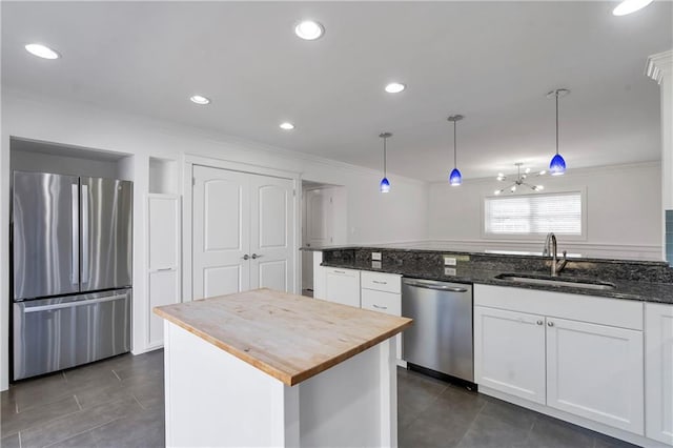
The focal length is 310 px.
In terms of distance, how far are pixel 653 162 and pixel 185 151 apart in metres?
7.53

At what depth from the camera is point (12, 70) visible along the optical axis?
7.30ft

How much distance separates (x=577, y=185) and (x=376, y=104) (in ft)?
18.1

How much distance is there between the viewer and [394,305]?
9.47 ft

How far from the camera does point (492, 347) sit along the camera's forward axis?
91.3 inches

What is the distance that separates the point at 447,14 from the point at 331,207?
165 inches

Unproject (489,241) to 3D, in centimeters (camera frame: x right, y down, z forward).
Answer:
(356, 40, 723)

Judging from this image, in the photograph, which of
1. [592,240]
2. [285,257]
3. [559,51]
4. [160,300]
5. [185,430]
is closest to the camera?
[185,430]

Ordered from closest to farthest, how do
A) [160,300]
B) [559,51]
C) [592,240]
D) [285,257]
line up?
[559,51]
[160,300]
[285,257]
[592,240]

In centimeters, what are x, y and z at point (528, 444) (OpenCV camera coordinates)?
(114, 131, 184)

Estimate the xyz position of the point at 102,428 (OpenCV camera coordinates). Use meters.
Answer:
(-1.51, 1.32, 2.01)

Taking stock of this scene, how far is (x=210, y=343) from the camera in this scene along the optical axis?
1.26m

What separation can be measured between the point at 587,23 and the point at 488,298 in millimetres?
1792

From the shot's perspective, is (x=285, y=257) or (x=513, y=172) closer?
(x=285, y=257)

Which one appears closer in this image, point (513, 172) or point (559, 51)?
point (559, 51)

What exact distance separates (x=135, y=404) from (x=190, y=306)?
1.26m

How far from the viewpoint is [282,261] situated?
446cm

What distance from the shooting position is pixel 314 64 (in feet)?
7.08

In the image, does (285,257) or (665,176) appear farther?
(285,257)

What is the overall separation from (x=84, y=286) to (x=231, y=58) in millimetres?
2474

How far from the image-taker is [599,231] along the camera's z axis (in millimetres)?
5961

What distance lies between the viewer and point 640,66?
2201mm

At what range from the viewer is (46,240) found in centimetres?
267
